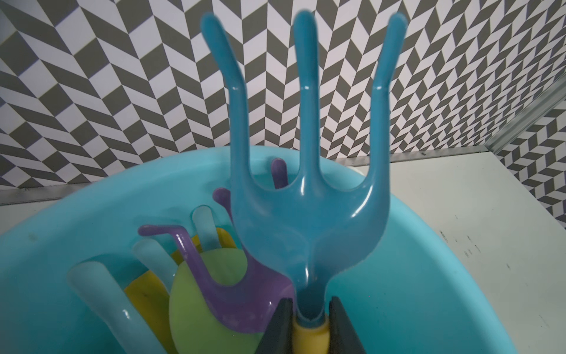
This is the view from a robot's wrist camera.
Prompt: Compute the depth difference, pixel (x=441, y=99) minus pixel (x=69, y=129). Measure in centimetres. No need to be exact. Write numbers in words.
Response: Fourteen centimetres.

Prompt: what is distance of pixel (x=88, y=30) to the camera
Measure in centimetres. No need to be exact. Write numbers in words.
Response: Seventeen centimetres.

Prompt: How far off is pixel (x=489, y=137) from whoever took this picture, in centimetres? No need to be exact. Write numbers in words.
Response: Fifty-six centimetres.

